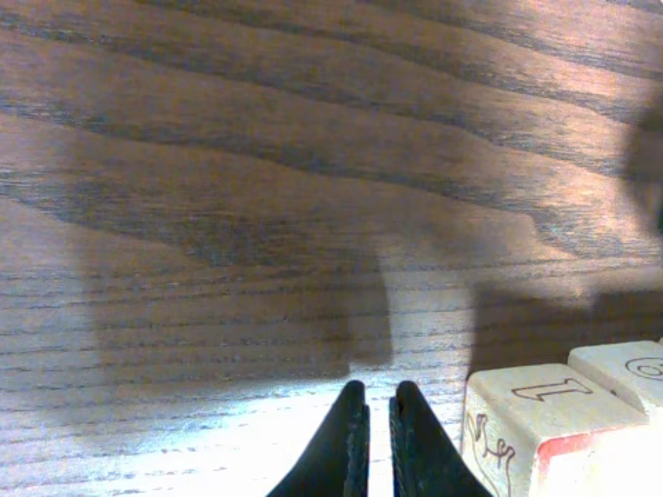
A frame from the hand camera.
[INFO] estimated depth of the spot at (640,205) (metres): 0.111
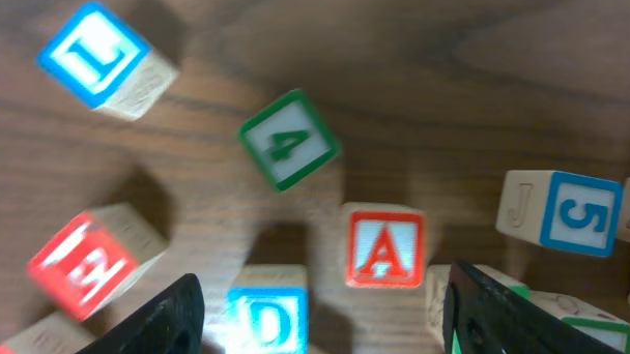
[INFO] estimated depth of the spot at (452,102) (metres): 0.162
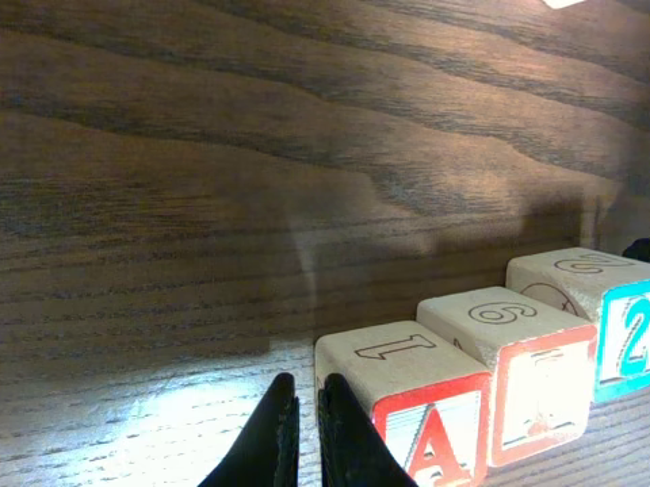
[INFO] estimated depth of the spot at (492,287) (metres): 0.130
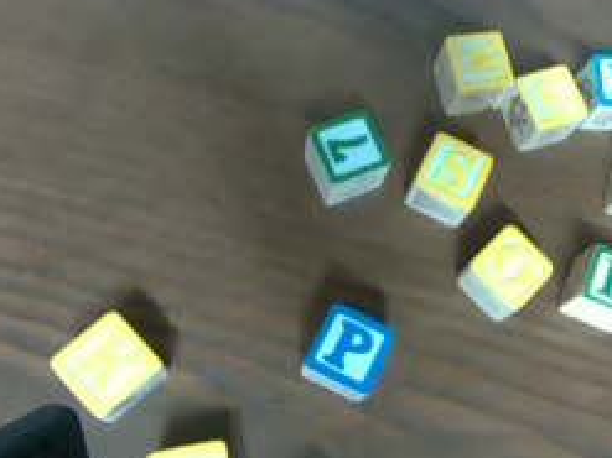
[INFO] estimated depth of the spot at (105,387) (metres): 0.338
